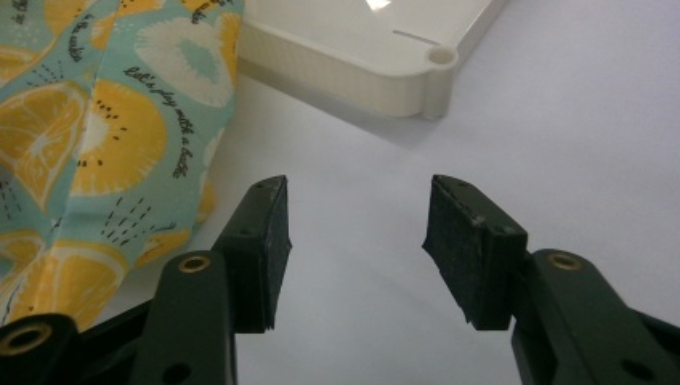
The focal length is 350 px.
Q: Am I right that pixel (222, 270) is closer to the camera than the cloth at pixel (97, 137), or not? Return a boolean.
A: true
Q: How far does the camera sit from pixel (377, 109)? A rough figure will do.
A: approximately 20 cm
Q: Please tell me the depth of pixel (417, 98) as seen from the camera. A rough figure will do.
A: approximately 19 cm
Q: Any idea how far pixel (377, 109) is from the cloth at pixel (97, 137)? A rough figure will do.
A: approximately 14 cm
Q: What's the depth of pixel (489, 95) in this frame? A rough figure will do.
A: approximately 20 cm
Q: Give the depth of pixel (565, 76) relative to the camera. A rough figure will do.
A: approximately 20 cm
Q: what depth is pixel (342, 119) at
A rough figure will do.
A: approximately 21 cm
